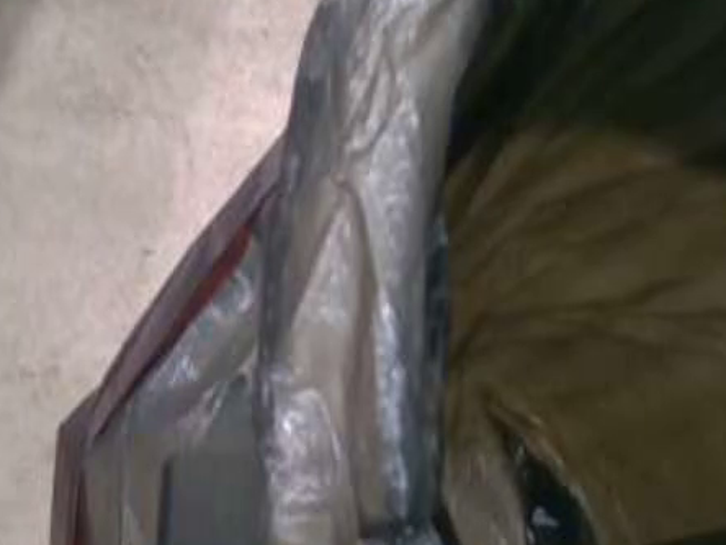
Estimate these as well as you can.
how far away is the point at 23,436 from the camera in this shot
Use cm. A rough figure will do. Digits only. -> 53
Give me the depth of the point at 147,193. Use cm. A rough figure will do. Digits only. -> 72
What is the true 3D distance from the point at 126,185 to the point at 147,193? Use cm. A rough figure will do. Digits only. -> 2
